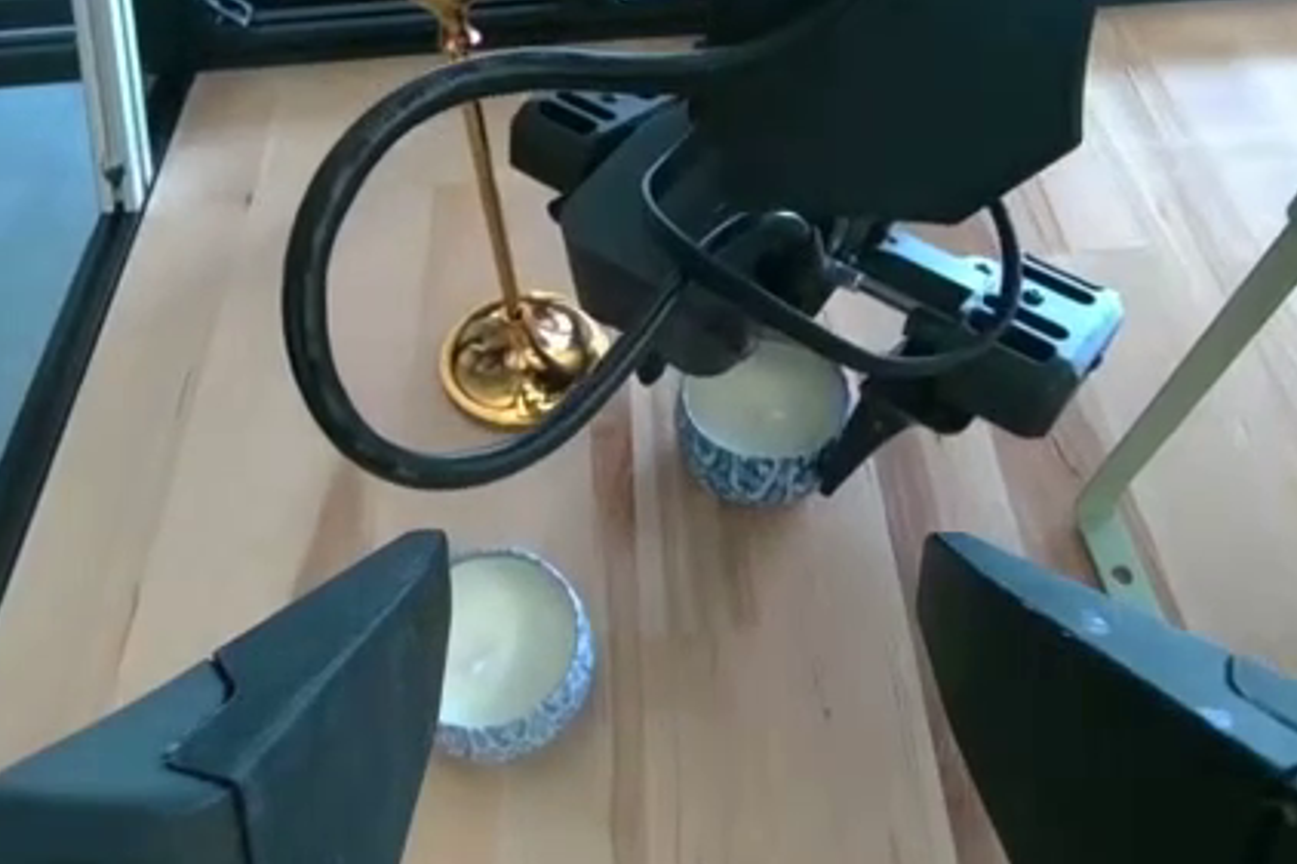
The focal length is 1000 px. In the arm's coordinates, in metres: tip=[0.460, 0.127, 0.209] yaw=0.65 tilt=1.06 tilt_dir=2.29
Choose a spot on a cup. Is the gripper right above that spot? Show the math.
Cup: at (517, 631)
Where the gripper would land: below the image
Gap right in the image ≈ -0.060 m
Gap up in the image ≈ 0.082 m
Image right, in the arm's axes = (cos(yaw), sin(yaw)) = (cos(0.65), sin(0.65)) = (0.796, 0.605)
Image up, in the arm's axes = (-sin(yaw), cos(yaw)) = (-0.605, 0.796)
Move = gap right * image right + gap up * image up = -0.060 * (0.796, 0.605) + 0.082 * (-0.605, 0.796) = (-0.097, 0.029) m
Target = tip + move = (0.460, 0.127) + (-0.097, 0.029) = (0.363, 0.156) m
Length of the move = sqrt((-0.097)^2 + 0.029^2) = 0.101 m
Lined up (within 0.02 m)? 0.101 >= 0.02, so no
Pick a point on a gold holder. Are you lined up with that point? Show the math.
Gold holder: at (524, 348)
Where the gripper would land: below the image
Gap right in the image ≈ -0.067 m
Gap up in the image ≈ 0.206 m
Image right, in the arm's axes = (cos(yaw), sin(yaw)) = (cos(0.65), sin(0.65)) = (0.796, 0.605)
Image up, in the arm's axes = (-sin(yaw), cos(yaw)) = (-0.605, 0.796)
Move = gap right * image right + gap up * image up = -0.067 * (0.796, 0.605) + 0.206 * (-0.605, 0.796) = (-0.178, 0.123) m
Target = tip + move = (0.460, 0.127) + (-0.178, 0.123) = (0.282, 0.250) m
Length of the move = sqrt((-0.178)^2 + 0.123^2) = 0.216 m
Lined up (within 0.02 m)? 0.216 >= 0.02, so no
